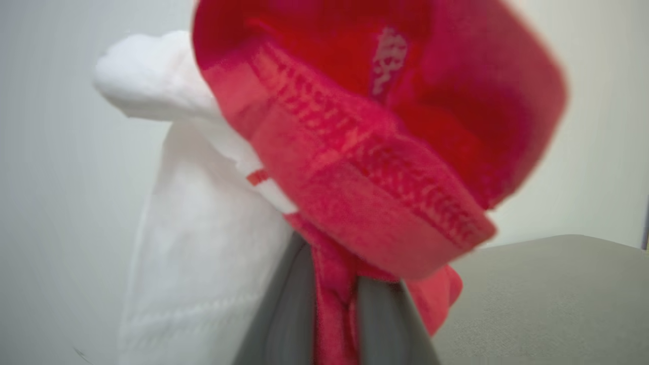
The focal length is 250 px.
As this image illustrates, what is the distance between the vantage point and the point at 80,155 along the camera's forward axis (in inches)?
19.88

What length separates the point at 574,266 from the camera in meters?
0.523

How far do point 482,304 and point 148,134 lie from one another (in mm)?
732

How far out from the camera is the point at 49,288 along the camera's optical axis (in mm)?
527

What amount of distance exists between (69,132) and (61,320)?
17.46 inches

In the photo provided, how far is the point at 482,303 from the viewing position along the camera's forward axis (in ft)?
1.368

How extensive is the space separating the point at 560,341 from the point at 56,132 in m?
0.959

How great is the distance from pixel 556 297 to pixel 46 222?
1026 mm

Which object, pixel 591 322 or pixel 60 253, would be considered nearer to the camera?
pixel 591 322

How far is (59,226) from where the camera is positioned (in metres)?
0.514

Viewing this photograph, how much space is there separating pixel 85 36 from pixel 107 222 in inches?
15.32

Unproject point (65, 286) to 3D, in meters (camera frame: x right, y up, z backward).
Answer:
(-0.594, -0.245, -0.537)

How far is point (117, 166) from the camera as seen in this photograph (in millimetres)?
529

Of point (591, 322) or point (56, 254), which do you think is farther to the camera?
point (56, 254)

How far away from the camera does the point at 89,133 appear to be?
503 mm

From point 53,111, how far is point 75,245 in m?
0.291

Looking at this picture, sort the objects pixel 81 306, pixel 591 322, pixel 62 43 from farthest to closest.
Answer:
1. pixel 81 306
2. pixel 62 43
3. pixel 591 322

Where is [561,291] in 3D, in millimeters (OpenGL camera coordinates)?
(440, -208, -445)

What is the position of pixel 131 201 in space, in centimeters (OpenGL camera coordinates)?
(-43.5, -4.9, -54.9)

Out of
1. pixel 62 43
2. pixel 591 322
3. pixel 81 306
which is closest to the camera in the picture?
pixel 591 322

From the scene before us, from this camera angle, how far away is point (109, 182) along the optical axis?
53.0 cm

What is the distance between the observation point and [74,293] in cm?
54.5

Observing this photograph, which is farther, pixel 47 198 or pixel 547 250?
pixel 547 250
